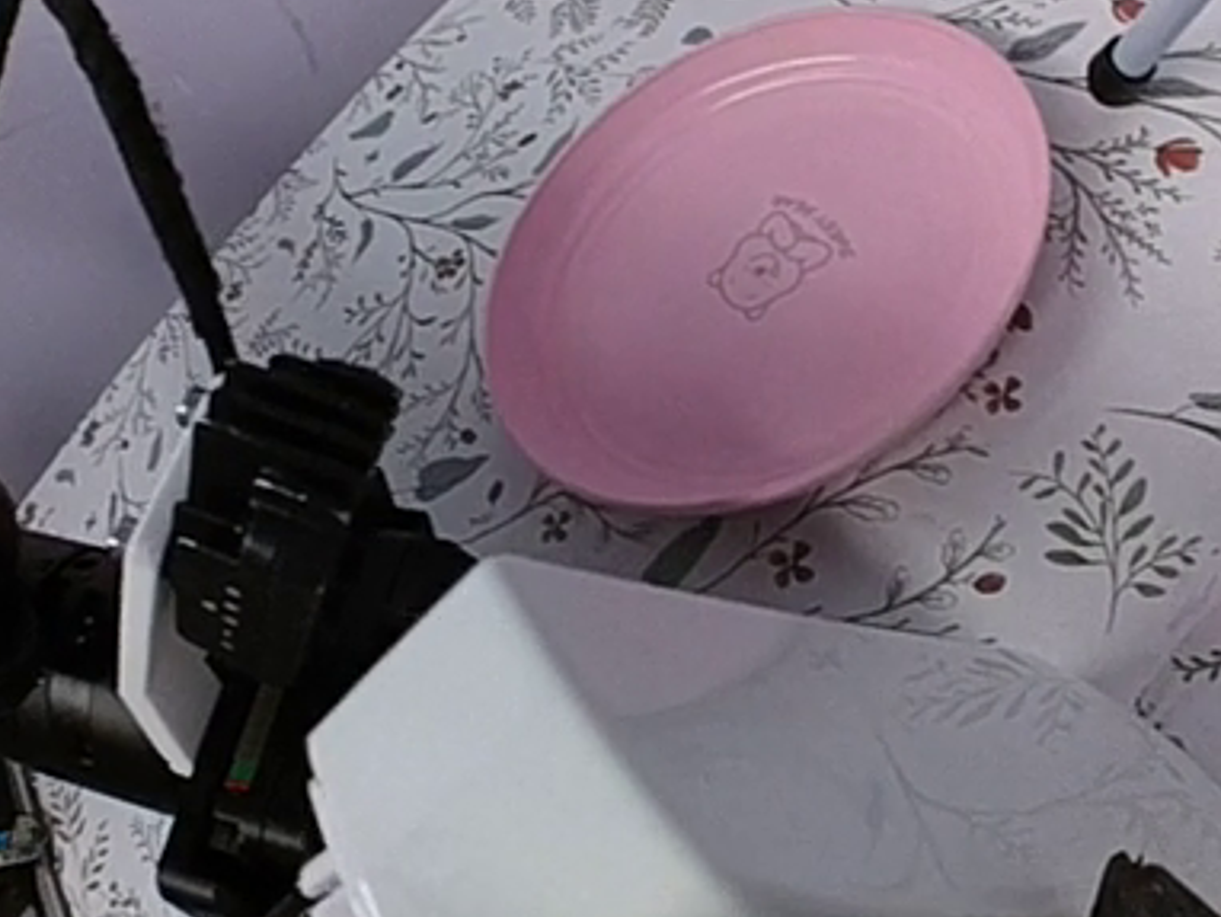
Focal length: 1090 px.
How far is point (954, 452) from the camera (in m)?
0.298
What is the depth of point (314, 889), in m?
0.083
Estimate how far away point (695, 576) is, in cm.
31.6
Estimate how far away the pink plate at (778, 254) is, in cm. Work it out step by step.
True size ≈ 19.4 cm
Opposite edges: (519, 440), (1018, 84)
Size in pixels = √((1018 − 519)² + (440 − 84)²) = 613 px
Distance from the camera = focal length × true size ÷ size in pixels = 1090 × 19.4 ÷ 613 = 34.5 cm
